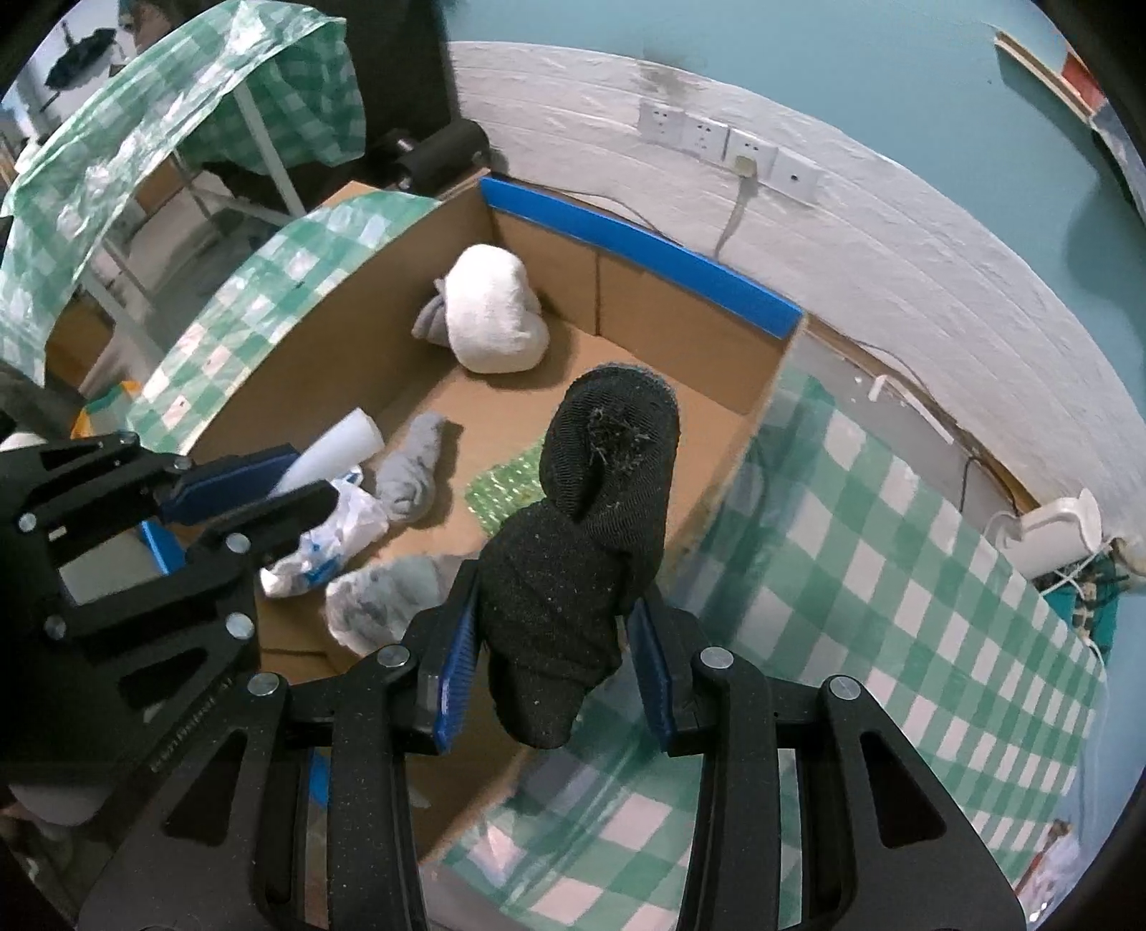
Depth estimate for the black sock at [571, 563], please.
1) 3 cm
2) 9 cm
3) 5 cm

2)

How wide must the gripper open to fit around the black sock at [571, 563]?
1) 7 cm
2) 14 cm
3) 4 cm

3)

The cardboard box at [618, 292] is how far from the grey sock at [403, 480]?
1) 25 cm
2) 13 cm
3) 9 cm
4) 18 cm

4)

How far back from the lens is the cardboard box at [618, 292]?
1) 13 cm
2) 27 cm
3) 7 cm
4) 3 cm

2)

